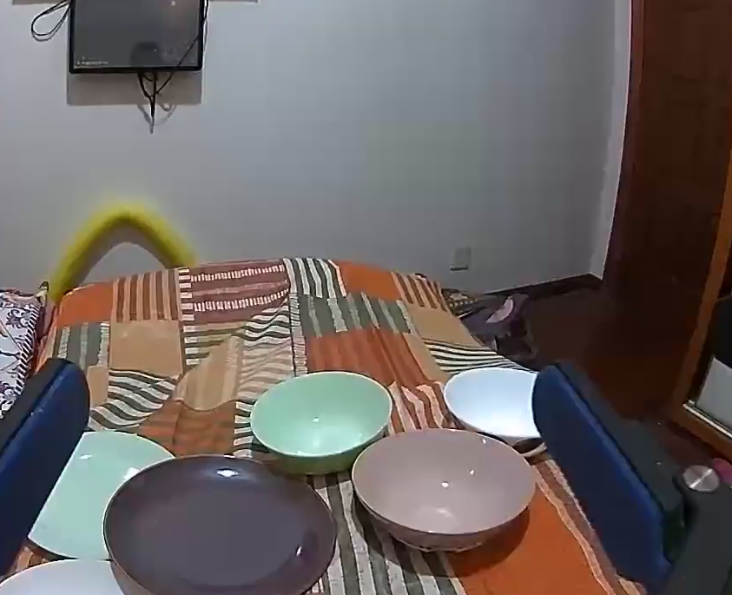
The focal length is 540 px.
Give me the direct distance from the dark purple plate located at x=220, y=531 to the spot at x=664, y=488. I need it in centimeters. Answer in a sentence.

My estimate is 41.7cm.

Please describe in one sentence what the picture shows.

The picture shows several bowls and plates arranged on a bed with a patchwork-patterned cover, with two blue gripper jaws at the sides and a screen mounted on the wall behind.

What's the distance between the white bowl located at x=488, y=403 and the green bowl located at x=319, y=420? I need it in centimeters. Tell me briefly.

Close to 19.2cm.

Which is nearer to the camera, would you say: the pinkish-beige bowl located at x=441, y=487 or the spot at x=644, y=390? Answer in a sentence.

The pinkish-beige bowl located at x=441, y=487 is nearer.

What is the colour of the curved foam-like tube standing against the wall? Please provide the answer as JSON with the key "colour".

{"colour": "yellow"}

Would the white bowl located at x=488, y=403 be more than 130cm from the camera in this shot?

No.

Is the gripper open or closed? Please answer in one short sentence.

The gripper is open.

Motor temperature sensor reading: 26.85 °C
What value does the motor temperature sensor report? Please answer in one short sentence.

The motor temperature sensor reports 26.85 °C.

